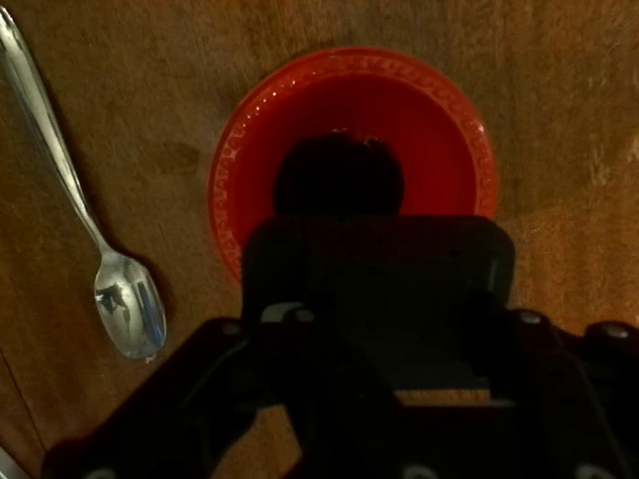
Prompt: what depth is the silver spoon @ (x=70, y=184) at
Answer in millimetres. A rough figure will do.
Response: 271

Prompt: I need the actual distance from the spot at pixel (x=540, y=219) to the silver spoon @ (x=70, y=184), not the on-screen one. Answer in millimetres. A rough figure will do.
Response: 285

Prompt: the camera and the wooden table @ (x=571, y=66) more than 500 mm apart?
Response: no

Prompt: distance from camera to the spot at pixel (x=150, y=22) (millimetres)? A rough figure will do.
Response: 262

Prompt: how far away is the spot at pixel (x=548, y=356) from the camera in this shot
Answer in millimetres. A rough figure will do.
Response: 104

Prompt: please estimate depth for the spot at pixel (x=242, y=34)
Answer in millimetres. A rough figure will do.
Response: 269

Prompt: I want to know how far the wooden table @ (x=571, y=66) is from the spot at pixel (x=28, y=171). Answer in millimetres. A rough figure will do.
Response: 322

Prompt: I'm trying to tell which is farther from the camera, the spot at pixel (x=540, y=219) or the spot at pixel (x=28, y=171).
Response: spot at pixel (x=540, y=219)

